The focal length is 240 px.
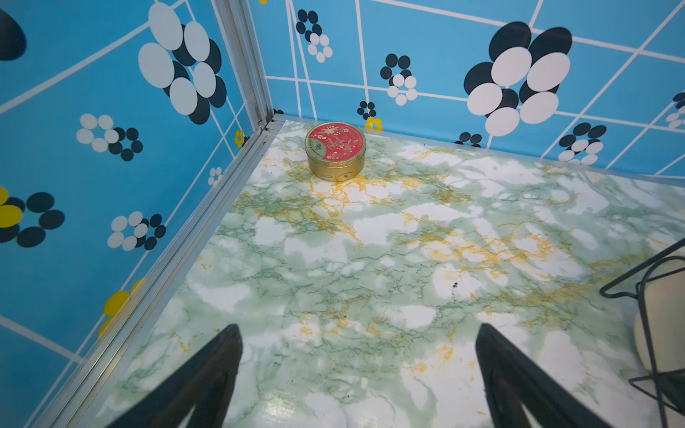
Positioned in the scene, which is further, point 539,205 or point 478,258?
point 539,205

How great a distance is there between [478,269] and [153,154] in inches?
17.37

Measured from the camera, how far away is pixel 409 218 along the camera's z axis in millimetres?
350

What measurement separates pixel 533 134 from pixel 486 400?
0.515 meters

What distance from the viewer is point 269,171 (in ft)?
1.291

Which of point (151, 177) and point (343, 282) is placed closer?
point (343, 282)

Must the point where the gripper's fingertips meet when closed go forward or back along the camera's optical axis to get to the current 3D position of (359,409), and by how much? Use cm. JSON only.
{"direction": "forward", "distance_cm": 12.5}

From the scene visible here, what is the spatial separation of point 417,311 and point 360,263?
0.276 ft

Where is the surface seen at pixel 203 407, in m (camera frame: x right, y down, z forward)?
(-0.052, 0.065, 0.080)

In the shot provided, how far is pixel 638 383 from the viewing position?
0.784 ft

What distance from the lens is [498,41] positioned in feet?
1.194

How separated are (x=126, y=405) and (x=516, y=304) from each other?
0.403 metres

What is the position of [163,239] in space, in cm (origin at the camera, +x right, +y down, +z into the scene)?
(-28.1, 5.5, 34.5)

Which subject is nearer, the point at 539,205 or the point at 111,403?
the point at 111,403

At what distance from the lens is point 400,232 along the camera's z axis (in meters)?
0.335

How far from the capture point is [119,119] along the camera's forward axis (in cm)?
26.4

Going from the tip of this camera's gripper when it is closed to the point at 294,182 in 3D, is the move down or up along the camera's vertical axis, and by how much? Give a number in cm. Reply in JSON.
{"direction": "up", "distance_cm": 7.6}

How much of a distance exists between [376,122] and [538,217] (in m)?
0.320

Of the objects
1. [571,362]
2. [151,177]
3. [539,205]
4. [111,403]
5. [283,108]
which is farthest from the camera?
[283,108]

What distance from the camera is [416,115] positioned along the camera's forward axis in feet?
1.536

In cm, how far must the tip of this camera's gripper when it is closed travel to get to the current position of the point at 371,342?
18.3

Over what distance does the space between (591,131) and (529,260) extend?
0.945ft

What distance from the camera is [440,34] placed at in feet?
1.215

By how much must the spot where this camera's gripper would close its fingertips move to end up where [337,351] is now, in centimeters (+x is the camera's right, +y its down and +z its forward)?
(-2.0, 9.6, 15.2)

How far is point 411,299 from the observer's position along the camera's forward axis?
0.923 feet

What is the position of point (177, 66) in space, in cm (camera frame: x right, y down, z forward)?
(-24.2, -16.6, 32.0)

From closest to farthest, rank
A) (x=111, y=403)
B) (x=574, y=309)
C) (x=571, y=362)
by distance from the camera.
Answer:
(x=111, y=403) → (x=571, y=362) → (x=574, y=309)
